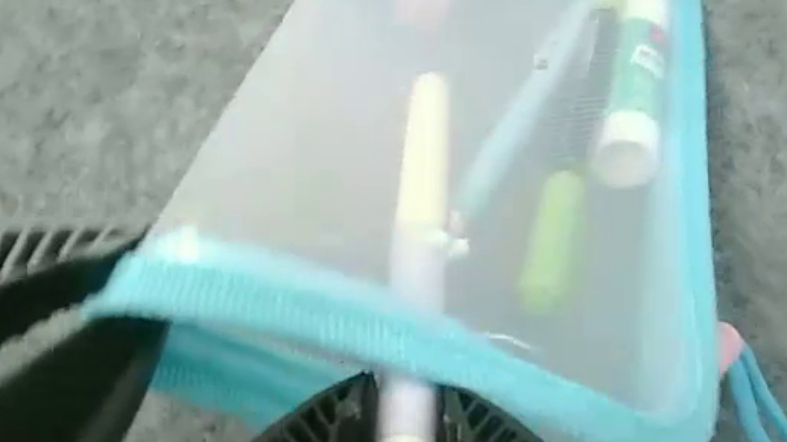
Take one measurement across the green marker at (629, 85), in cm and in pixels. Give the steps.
Real size ≈ 1.8 cm
Edges: (612, 84), (662, 88)
Apparent size = √((662 − 612)² + (88 − 84)²) = 50 px
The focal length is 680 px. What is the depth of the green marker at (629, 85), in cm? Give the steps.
Depth = focal length × real size / apparent size = 680 × 1.8 / 50 = 24.5 cm
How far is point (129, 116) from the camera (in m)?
0.249
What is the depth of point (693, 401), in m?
0.162
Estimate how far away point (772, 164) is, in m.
0.253
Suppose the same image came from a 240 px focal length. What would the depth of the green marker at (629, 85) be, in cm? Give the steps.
Depth = focal length × real size / apparent size = 240 × 1.8 / 50 = 8.6 cm
